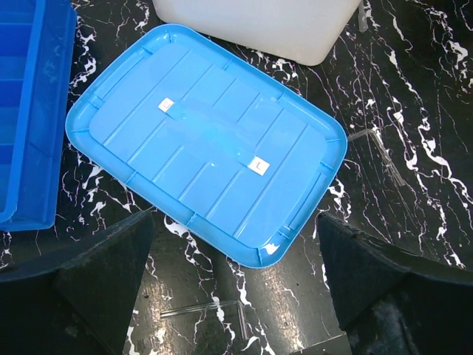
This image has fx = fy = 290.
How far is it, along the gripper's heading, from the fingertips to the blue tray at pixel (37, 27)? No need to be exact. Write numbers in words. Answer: Twenty-seven centimetres.
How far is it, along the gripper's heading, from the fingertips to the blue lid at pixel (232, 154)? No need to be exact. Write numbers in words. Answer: Nineteen centimetres.
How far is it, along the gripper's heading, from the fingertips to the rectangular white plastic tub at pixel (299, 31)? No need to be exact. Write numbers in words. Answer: Thirty-two centimetres.
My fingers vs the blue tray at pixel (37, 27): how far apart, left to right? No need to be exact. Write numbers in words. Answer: Left: twenty-four centimetres.
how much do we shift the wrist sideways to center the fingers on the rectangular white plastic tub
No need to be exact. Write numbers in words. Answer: Right: eight centimetres.
